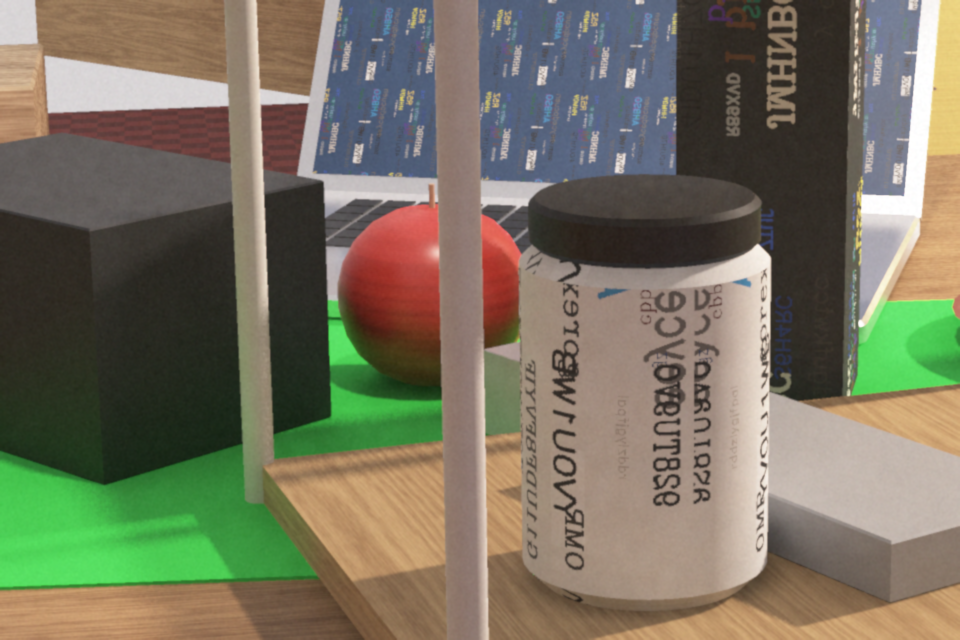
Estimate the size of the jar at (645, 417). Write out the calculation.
Physical size: about 13.7 cm
Endpoints: (645, 174), (645, 610)
Size in the image = 610 - 174 = 436 px
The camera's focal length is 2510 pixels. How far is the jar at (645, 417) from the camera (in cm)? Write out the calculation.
Depth = focal length * physical size / size in the image = 2510 * 13.7 / 436 = 78.9 cm
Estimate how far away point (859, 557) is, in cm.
77.9
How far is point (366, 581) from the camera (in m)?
0.798
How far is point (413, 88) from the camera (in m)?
1.417
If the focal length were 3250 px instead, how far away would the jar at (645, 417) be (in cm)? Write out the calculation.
Depth = focal length * physical size / size in the image = 3250 * 13.7 / 436 = 102.1 cm
